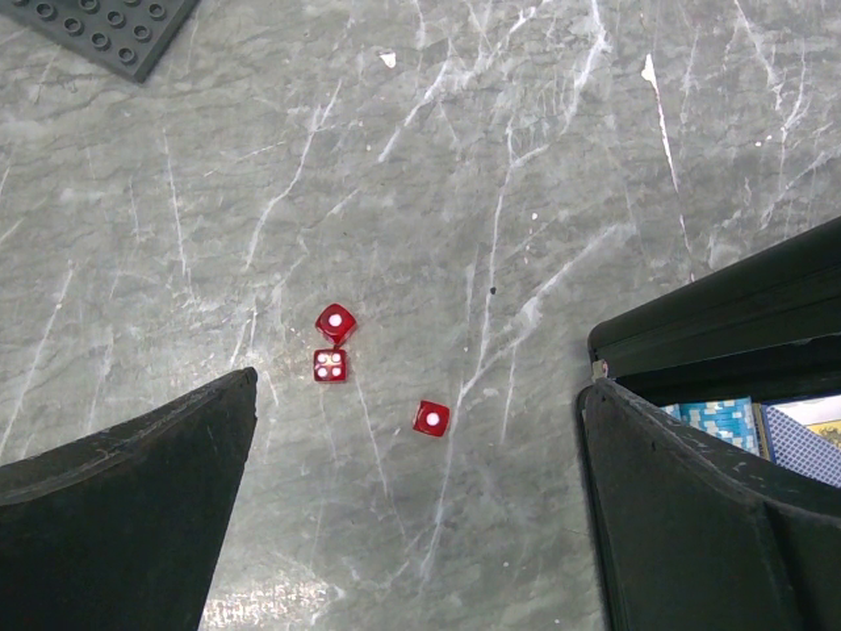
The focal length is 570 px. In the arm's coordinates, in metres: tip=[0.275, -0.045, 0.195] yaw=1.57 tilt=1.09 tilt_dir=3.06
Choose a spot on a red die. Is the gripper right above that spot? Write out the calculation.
Red die: pixel (430, 423)
Going straight down, the gripper lands at: (383, 409)
Offset right in the picture ≈ 0.025 m
Offset up in the picture ≈ -0.008 m
Picture right, in the arm's axes = (cos(yaw), sin(yaw)) = (cos(1.57), sin(1.57)) = (0.001, 1.000)
Picture up, in the arm's axes = (-sin(yaw), cos(yaw)) = (-1.000, 0.001)
Move = offset right × picture right + offset up × picture up = 0.025 × (0.001, 1.000) + (-0.008) × (-1.000, 0.001) = (0.008, 0.025) m
Goal = tip + move = (0.275, -0.045) + (0.008, 0.025) = (0.283, -0.020) m
Distance to move = √(0.008² + 0.025²) = 0.026 m
Lined up (within 0.02 m)? 0.026 ≥ 0.02, so no
